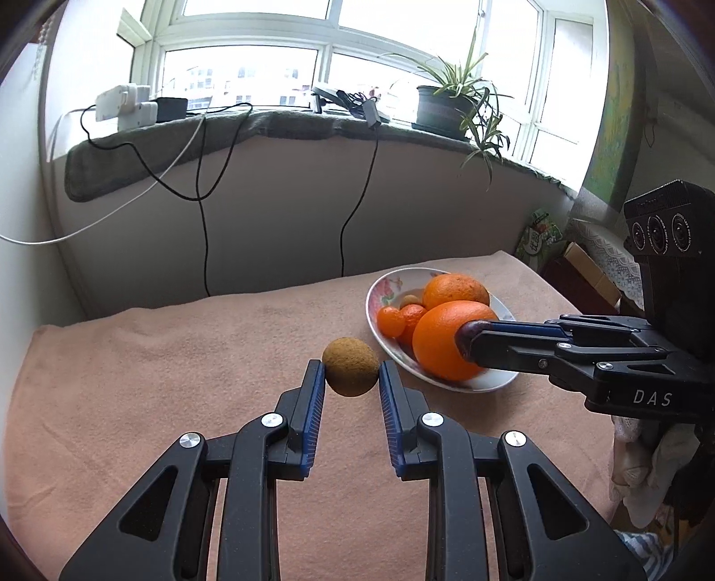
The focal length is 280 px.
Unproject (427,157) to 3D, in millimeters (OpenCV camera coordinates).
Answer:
(143, -265, 461)

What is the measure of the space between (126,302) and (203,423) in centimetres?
33.0

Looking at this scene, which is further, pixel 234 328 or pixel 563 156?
pixel 563 156

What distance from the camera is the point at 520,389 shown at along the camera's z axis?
0.238 metres

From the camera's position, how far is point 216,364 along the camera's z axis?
0.712ft

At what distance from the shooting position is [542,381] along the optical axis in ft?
0.814

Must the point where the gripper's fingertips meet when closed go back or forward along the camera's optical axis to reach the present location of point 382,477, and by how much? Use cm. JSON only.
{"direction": "forward", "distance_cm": 3.5}

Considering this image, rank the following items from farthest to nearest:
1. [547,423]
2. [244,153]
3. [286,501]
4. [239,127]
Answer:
[244,153]
[239,127]
[547,423]
[286,501]

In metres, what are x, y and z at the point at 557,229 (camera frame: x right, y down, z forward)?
(0.681, -0.224, 0.705)

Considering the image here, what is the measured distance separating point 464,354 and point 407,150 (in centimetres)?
41.9

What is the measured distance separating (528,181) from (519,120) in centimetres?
138.8

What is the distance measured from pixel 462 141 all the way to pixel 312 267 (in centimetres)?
41.0

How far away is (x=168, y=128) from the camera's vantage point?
249 millimetres

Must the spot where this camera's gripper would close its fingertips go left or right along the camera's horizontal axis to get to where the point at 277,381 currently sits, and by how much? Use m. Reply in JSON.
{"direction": "left", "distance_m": 0.063}

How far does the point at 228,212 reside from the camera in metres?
0.355

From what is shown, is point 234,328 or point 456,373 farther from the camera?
point 234,328

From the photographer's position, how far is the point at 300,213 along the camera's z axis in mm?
412

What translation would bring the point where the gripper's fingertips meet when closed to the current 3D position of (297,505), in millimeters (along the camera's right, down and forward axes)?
(-36, 103, 10)

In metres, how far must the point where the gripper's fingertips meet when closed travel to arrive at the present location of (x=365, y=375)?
0.010

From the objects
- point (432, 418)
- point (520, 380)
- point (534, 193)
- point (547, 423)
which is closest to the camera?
point (432, 418)

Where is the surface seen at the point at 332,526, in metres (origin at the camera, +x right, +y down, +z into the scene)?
(-0.013, 0.148, 0.132)

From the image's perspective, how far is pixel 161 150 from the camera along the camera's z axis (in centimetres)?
25.7

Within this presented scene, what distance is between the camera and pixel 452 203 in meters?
0.561

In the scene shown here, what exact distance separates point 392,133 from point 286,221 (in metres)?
0.233

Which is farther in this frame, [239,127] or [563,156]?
[563,156]

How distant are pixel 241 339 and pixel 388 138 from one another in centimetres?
38.3

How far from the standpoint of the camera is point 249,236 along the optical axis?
392mm
